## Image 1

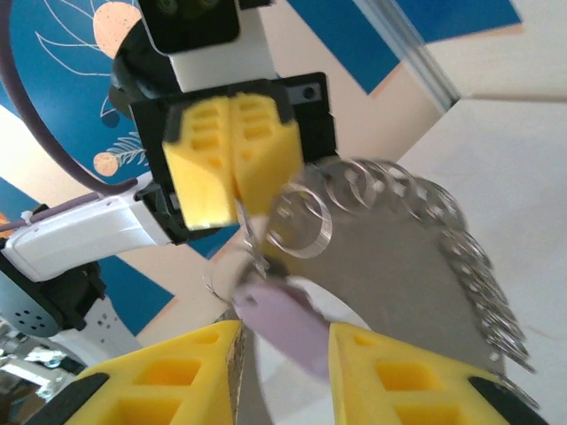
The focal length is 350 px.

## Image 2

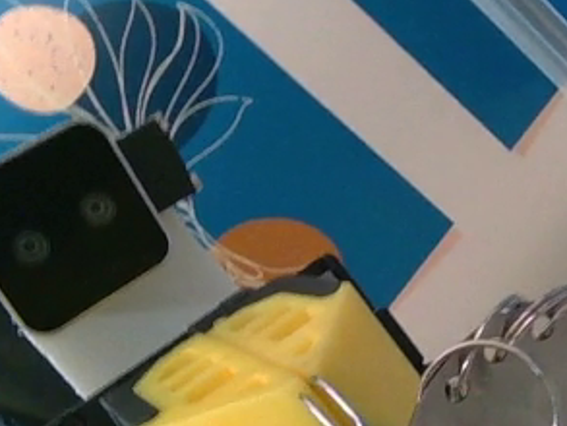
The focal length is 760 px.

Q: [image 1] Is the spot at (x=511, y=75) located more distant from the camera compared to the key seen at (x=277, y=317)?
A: yes
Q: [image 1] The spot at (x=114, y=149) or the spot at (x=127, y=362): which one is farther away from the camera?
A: the spot at (x=114, y=149)
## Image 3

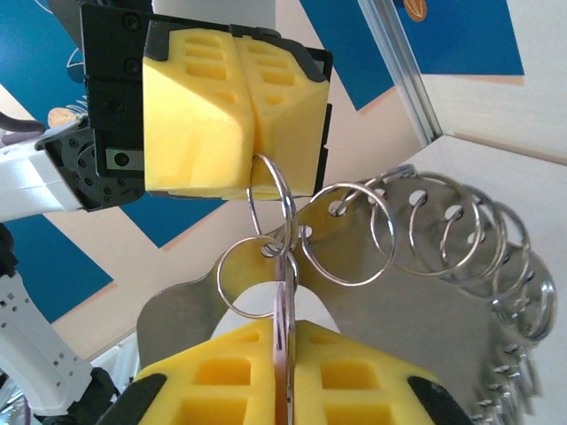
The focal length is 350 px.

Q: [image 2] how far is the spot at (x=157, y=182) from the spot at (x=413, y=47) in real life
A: 68.4 centimeters
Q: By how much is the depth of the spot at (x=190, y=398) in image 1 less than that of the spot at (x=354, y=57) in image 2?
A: 77.3 centimeters
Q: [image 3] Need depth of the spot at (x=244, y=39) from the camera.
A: 11.1 centimeters
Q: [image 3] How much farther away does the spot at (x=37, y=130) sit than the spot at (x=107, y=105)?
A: 12.0 centimeters
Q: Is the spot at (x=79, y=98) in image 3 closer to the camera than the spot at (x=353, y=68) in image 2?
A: yes
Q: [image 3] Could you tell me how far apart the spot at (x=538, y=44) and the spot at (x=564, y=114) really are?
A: 10.1 centimeters
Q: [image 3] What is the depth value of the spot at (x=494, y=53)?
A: 50.7 centimeters
